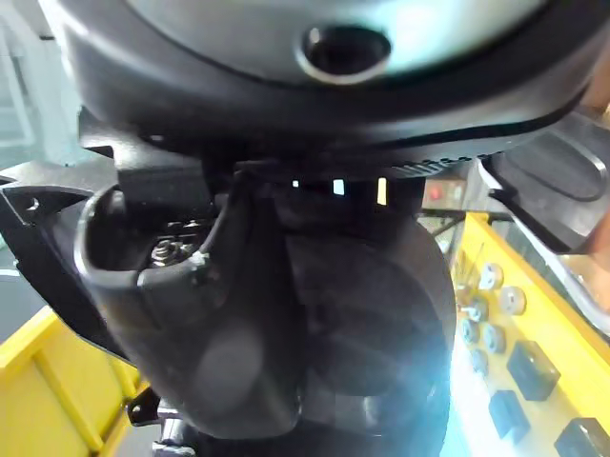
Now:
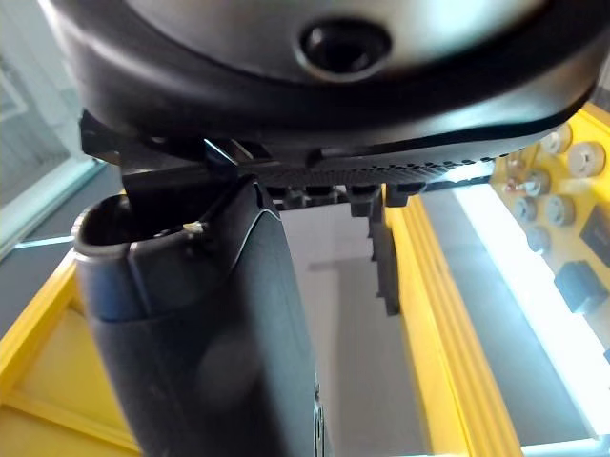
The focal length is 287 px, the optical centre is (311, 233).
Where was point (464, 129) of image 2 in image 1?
on the gripper
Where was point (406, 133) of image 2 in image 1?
on the gripper
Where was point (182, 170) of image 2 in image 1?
moved
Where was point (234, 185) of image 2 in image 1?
on the gripper
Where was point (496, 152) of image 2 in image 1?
on the gripper
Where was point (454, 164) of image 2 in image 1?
on the gripper
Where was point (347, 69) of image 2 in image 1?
on the gripper
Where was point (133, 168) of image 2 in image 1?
on the gripper
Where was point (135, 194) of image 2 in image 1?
on the gripper
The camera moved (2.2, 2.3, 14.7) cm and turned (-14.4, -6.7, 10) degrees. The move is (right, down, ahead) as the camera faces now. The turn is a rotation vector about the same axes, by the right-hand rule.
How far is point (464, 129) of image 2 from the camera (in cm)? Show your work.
In image 1: it moves with the camera, so can't triangulate
Depth ≈ 6.2 cm
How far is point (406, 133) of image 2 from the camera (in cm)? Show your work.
In image 1: it moves with the camera, so can't triangulate
Depth ≈ 6.1 cm
